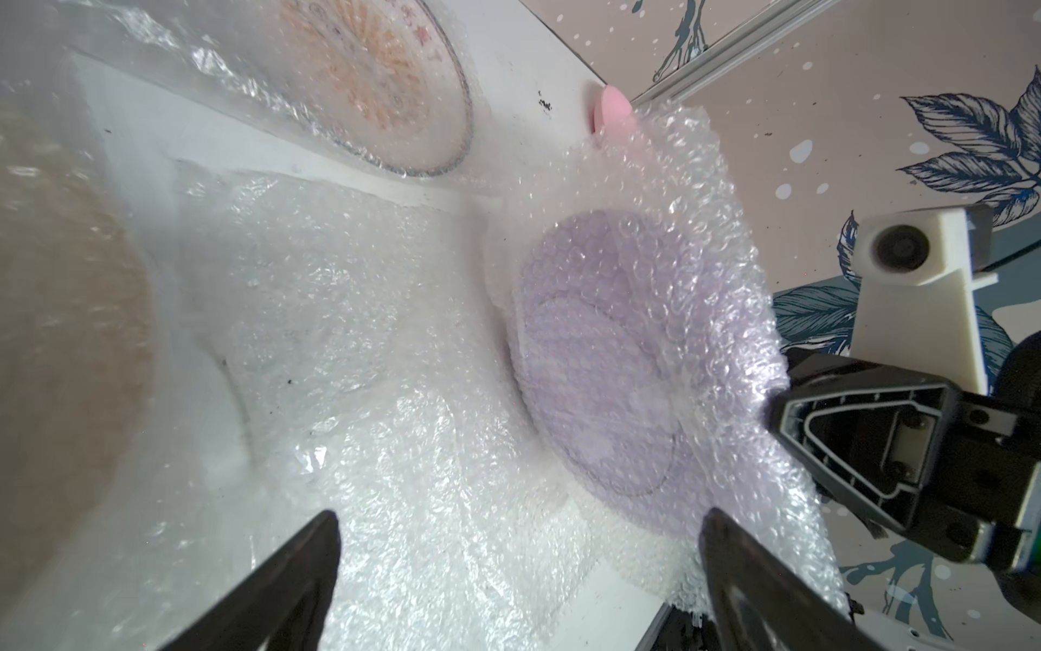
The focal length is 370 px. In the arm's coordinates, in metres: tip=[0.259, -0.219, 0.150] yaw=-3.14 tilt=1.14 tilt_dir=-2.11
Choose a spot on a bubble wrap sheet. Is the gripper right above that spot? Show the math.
Bubble wrap sheet: at (627, 283)
Spot straight below the gripper: (313, 510)
Offset right in the image ≈ 0.074 m
Offset up in the image ≈ 0.096 m
Image right, in the arm's axes = (cos(yaw), sin(yaw)) = (cos(-3.14), sin(-3.14)) = (-1.000, -0.002)
Image up, in the arm's axes = (-sin(yaw), cos(yaw)) = (0.002, -1.000)
Move = offset right × image right + offset up × image up = 0.074 × (-1.000, -0.002) + 0.096 × (0.002, -1.000) = (-0.074, -0.096) m
Target = tip + move = (0.259, -0.219) + (-0.074, -0.096) = (0.185, -0.315) m
Length of the move = √((-0.074)² + (-0.096)²) = 0.121 m
Lined up (within 0.02 m)? 0.121 ≥ 0.02, so no
